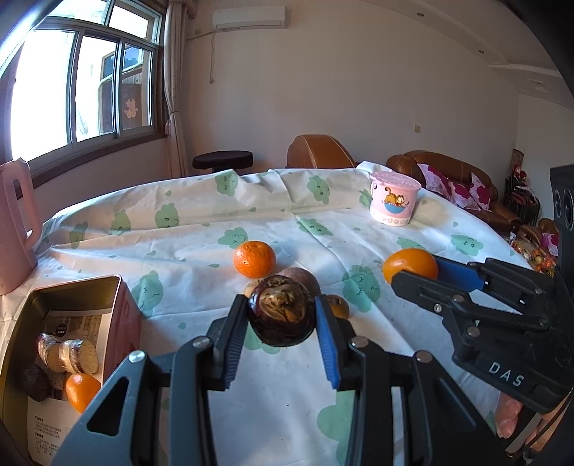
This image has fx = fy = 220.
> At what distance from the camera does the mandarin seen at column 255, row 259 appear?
22.6 cm
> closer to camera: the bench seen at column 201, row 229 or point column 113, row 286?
Point column 113, row 286
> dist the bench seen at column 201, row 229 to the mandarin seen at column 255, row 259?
14.5 cm
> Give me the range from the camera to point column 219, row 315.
19.2 cm
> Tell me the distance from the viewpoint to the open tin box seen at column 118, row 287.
14.8 cm
